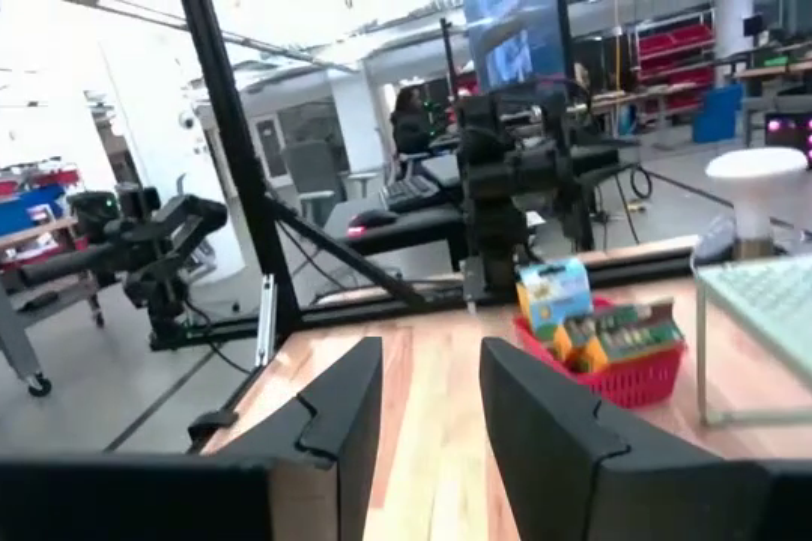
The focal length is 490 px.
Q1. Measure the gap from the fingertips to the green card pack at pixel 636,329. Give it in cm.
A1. Around 37.7 centimeters

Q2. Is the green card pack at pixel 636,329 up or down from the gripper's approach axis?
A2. Down

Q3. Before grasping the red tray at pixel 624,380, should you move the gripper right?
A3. Yes

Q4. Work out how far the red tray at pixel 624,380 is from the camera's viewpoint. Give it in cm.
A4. Around 43.3 centimeters

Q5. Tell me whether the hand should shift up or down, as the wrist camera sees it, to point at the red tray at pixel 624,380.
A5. Down

